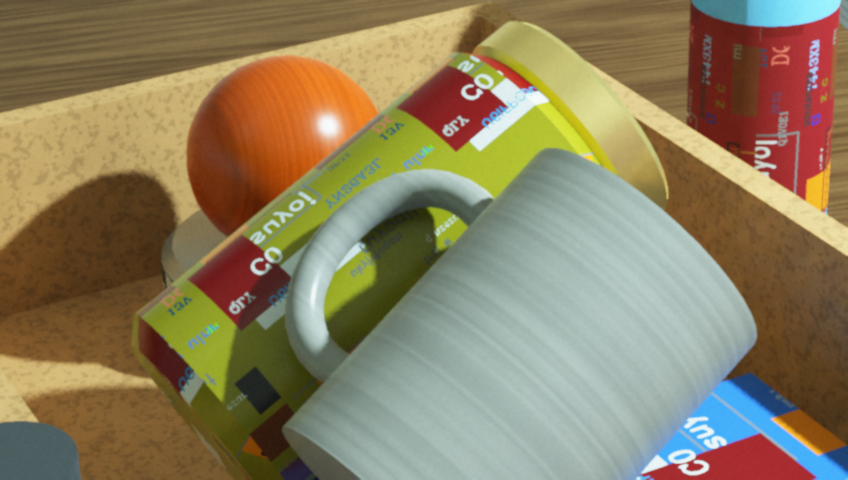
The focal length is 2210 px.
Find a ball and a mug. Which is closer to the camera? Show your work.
Ball: at (268, 133), depth: about 69.8 cm
Mug: at (516, 334), depth: about 50.6 cm
Depths: 50.6 < 69.8
Closer to the camera: mug
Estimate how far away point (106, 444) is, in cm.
70.4
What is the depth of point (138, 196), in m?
0.786
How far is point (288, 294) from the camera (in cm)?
56.3
